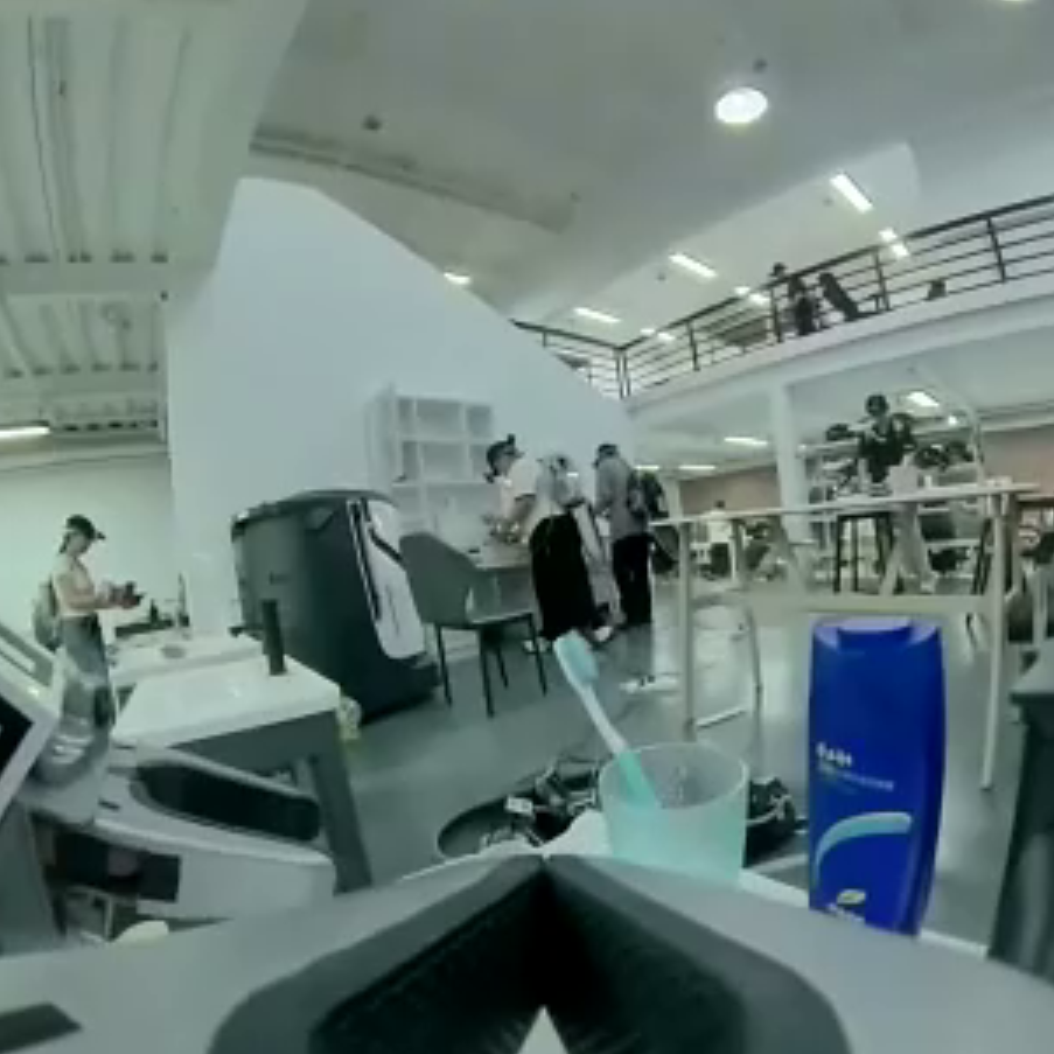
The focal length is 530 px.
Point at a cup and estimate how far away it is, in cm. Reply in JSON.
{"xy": [691, 835], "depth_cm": 23.4}
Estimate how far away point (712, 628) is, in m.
3.448
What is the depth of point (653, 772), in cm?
29.3
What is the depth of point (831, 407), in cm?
563.2
